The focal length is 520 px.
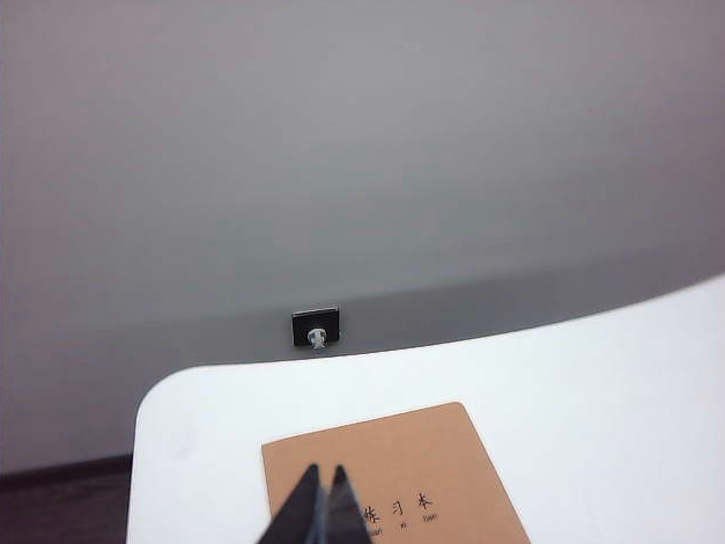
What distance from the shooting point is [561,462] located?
434mm

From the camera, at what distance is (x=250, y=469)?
1.379 feet

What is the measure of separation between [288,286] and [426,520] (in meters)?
0.56

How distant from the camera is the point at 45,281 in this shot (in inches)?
31.07

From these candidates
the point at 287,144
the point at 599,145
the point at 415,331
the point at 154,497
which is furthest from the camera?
the point at 415,331

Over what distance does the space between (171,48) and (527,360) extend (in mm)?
530

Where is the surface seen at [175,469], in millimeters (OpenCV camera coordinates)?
(-147, 156, 418)

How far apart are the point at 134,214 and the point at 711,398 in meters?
0.73

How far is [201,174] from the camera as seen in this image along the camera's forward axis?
2.403 ft

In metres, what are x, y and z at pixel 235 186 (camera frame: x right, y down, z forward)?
(-0.181, -0.121, 0.756)

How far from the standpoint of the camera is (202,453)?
43.0 cm

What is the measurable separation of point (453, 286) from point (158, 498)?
68.6cm

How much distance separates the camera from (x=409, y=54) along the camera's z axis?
2.257 ft

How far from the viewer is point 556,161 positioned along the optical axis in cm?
85.1

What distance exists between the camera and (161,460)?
42.5 cm

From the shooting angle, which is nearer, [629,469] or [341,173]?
[629,469]

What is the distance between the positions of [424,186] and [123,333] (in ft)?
1.82

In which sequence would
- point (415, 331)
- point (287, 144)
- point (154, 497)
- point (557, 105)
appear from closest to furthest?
point (154, 497) → point (287, 144) → point (557, 105) → point (415, 331)

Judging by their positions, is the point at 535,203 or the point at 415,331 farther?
the point at 415,331

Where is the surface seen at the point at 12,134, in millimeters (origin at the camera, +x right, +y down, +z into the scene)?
(-420, -165, 643)

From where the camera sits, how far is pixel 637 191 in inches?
36.83

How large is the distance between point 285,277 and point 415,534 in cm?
56.1

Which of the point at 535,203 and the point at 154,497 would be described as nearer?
the point at 154,497
